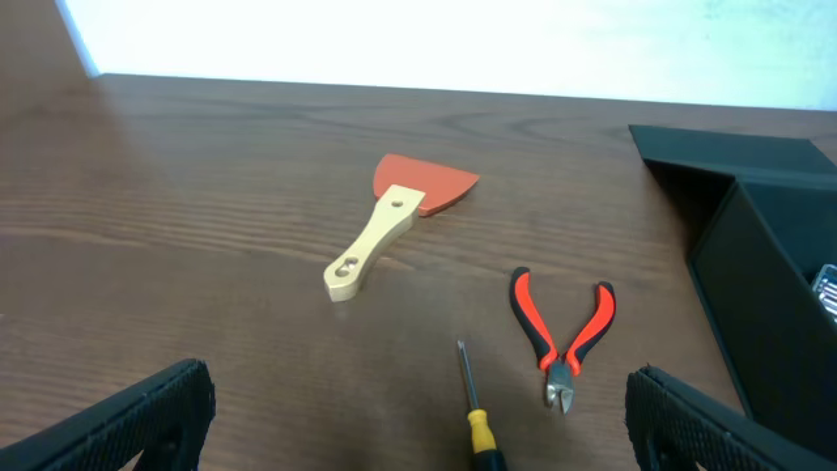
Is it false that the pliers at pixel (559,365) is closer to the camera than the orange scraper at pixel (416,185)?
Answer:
No.
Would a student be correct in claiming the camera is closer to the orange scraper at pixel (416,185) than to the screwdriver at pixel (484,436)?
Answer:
No.
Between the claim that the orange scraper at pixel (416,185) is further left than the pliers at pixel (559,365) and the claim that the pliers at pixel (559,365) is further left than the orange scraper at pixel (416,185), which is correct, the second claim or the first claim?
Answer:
The first claim.
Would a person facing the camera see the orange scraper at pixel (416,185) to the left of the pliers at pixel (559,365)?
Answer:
No.
